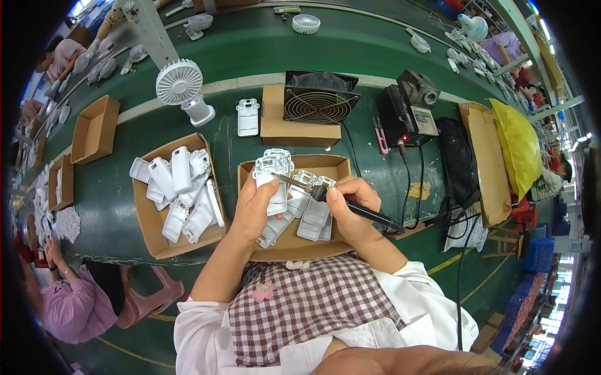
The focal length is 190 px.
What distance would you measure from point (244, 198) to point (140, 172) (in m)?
0.272

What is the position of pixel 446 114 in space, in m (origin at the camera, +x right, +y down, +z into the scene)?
(0.521, -0.290, 0.519)

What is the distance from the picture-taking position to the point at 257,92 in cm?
40.9

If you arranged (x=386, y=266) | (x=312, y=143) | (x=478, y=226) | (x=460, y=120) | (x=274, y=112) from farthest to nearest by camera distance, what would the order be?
(x=478, y=226), (x=460, y=120), (x=312, y=143), (x=274, y=112), (x=386, y=266)

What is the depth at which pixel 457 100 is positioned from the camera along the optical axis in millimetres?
538

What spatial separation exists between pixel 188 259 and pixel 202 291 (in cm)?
11.9

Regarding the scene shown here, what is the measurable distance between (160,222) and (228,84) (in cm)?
37.5

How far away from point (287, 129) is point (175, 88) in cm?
23.3

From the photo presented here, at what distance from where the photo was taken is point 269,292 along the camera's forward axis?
25.2 cm

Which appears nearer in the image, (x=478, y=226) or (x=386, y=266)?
(x=386, y=266)

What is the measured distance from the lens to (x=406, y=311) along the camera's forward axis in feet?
0.679

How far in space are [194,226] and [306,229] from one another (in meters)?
0.242

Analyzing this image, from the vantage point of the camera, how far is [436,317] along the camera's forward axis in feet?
0.564

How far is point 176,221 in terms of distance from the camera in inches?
14.04

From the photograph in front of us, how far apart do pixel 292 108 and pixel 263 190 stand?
160mm

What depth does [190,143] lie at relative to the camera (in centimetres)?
34.2

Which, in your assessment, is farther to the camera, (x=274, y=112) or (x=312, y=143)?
(x=312, y=143)

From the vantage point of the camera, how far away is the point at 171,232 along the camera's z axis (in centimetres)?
34.8

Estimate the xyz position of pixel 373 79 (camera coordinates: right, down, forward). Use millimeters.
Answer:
(205, -336, 470)

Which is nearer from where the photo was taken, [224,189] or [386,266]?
[386,266]

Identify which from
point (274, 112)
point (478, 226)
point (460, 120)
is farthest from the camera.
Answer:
point (478, 226)

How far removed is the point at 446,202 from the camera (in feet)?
1.550

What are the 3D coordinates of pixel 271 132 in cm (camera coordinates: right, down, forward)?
(-6.5, -12.0, 36.5)
